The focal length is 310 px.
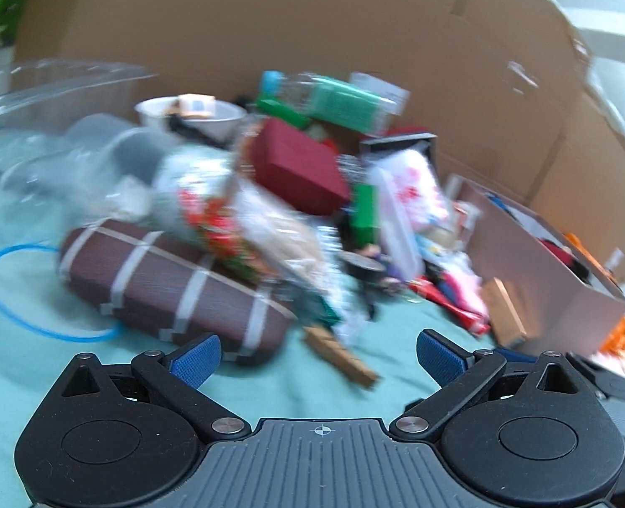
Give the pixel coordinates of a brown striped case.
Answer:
(169, 285)

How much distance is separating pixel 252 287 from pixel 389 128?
0.34m

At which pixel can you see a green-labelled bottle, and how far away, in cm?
(341, 97), 33.9 cm

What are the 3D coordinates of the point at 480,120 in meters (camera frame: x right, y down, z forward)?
(0.273, -0.221, 0.427)

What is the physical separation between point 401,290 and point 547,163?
0.48m

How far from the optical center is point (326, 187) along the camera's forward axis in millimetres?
257

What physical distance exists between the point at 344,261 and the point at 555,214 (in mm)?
623

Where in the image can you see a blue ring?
(35, 294)

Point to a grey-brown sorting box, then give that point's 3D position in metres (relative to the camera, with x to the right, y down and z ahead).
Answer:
[551, 268], at (0.268, 0.015, 0.279)

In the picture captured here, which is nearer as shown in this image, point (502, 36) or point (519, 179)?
point (502, 36)

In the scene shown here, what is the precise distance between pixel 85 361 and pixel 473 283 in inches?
15.62

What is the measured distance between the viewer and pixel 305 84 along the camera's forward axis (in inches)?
13.26

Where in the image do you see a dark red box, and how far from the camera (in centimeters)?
[297,172], 23.6 centimeters

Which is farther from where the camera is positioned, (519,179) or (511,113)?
(519,179)

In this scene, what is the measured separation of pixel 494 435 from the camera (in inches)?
1.95

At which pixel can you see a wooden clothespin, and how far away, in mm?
(339,354), 198 mm

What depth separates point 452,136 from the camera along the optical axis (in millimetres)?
442

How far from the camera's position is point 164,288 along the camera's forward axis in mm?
161

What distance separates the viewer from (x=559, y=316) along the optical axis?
0.26 metres

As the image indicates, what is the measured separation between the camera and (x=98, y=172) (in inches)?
7.07

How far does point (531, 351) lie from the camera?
28.3cm

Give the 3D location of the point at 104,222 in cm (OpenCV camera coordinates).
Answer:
(-13.5, -2.1, 17.2)
